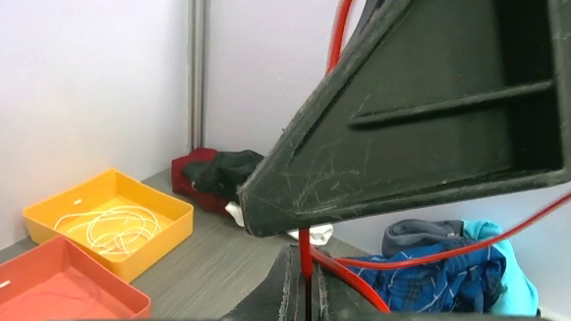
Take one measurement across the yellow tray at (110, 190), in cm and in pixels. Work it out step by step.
Actual span ~ 21.9 cm
Edges: (52, 196), (173, 247)
Apparent span = sqrt((173 - 52)**2 + (247 - 196)**2) = 131 px
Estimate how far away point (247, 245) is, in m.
0.73
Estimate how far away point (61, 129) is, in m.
0.62
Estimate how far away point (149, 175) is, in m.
0.85
